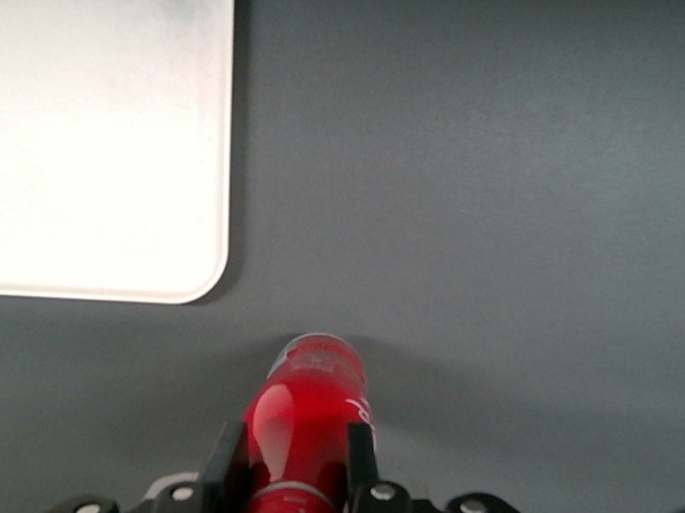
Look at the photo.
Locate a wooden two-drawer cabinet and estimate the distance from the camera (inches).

no wooden two-drawer cabinet in view

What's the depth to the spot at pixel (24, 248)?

12.8 inches

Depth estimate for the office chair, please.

not in this picture

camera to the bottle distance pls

5.9 inches

